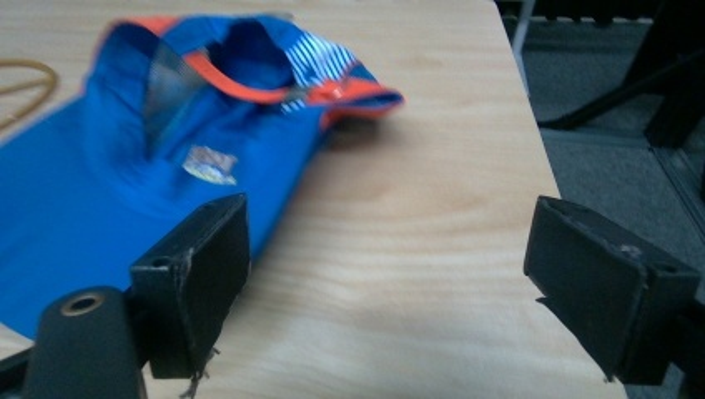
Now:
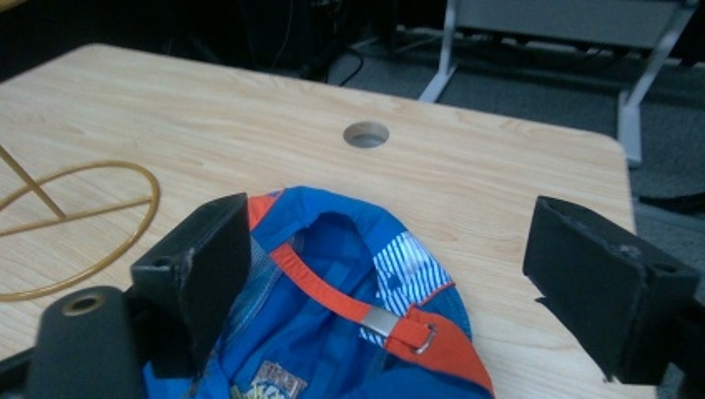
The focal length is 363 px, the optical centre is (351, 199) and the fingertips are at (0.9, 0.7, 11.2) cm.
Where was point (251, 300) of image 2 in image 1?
[173, 115]
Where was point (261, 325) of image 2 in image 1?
[186, 127]
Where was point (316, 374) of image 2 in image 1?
[246, 151]
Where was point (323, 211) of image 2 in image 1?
[232, 23]
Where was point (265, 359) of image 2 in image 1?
[193, 145]
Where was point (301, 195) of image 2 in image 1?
[208, 16]
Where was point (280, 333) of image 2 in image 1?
[204, 127]
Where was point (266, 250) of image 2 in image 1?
[178, 53]
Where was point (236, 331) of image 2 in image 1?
[161, 138]
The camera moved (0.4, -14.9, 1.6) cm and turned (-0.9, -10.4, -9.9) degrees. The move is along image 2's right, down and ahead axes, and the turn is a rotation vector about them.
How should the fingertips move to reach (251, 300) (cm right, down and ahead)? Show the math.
Same point in image 1: (173, 115)
Lens distortion: small
Without the rotation = (173, 115) rotated by (0.9, 10.4, 9.9) degrees = (264, 92)
Shift in y = 92 - 300 = -208 px
Pixels from centre = 92 - 199 = -107 px
Depth = (focal length · move down - pixels from centre · move ahead) / shift = (363 · (-14.9) - (-107) · 1.6) / (-208) = (-5408.7 - (-171.2)) / (-208) = -5237.5 / (-208) = 25.2 cm
Right of the camera = (x - centre x) · depth / focal length = (251 - 351) · 25.2 / 363 = -6.9 cm
Down from the camera = (y - centre y) · depth / focal length = (300 - 199) · 25.2 / 363 = 7.0 cm
From the fingertips = (right, down, depth) - fingertips = (-6.9, 7.0, 25.2) - (0.9, 0.7, 11.2) = (-7.8, 6.3, 14.0) cm
Is that point where the fingertips would close? no
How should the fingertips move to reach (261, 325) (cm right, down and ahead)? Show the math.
Same point in image 1: (186, 127)
Lens distortion: small
Without the rotation = (186, 127) rotated by (0.9, 10.4, 9.9) degrees = (274, 105)
Shift in y = 105 - 325 = -220 px
Pixels from centre = 105 - 199 = -94 px
Depth = (focal length · move down - pixels from centre · move ahead) / shift = (363 · (-14.9) - (-94) · 1.6) / (-220) = (-5408.7 - (-150.4)) / (-220) = -5258.3 / (-220) = 23.9 cm
Right of the camera = (x - centre x) · depth / focal length = (261 - 351) · 23.9 / 363 = -5.9 cm
Down from the camera = (y - centre y) · depth / focal length = (325 - 199) · 23.9 / 363 = 8.3 cm
From the fingertips = (right, down, depth) - fingertips = (-5.9, 8.3, 23.9) - (0.9, 0.7, 11.2) = (-6.8, 7.6, 12.7) cm
Is that point where the fingertips would close? no
